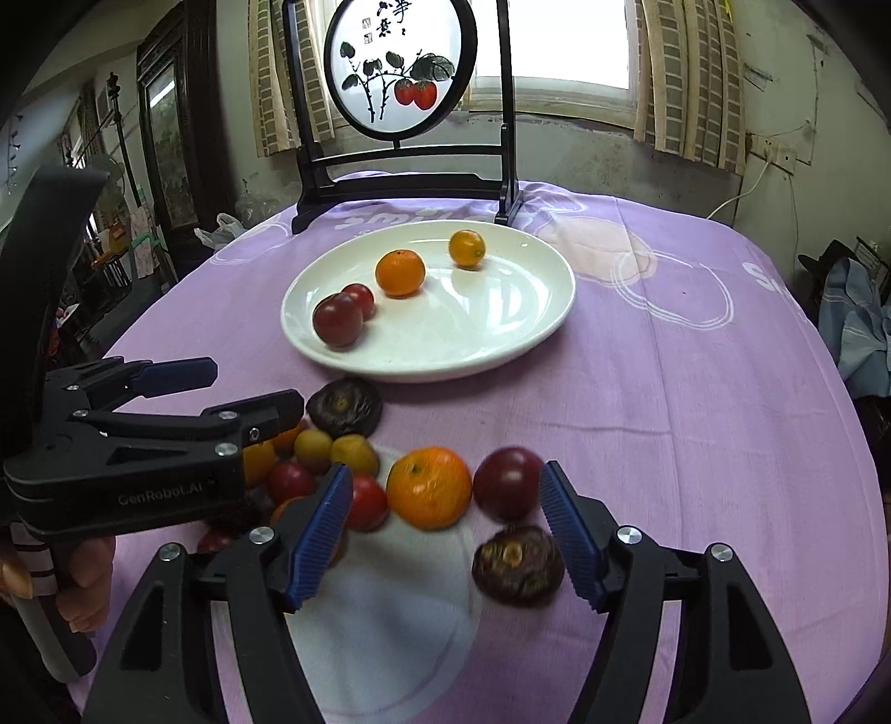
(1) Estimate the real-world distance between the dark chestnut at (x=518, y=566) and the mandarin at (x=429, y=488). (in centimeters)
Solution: 5.5 cm
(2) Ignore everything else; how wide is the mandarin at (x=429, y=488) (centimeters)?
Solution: 4.2 cm
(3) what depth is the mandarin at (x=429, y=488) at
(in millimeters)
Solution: 155 mm
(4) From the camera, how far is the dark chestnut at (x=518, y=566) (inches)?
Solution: 5.2 in
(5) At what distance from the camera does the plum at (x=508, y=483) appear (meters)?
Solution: 0.151 m
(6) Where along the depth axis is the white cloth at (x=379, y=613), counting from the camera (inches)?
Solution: 5.4 in
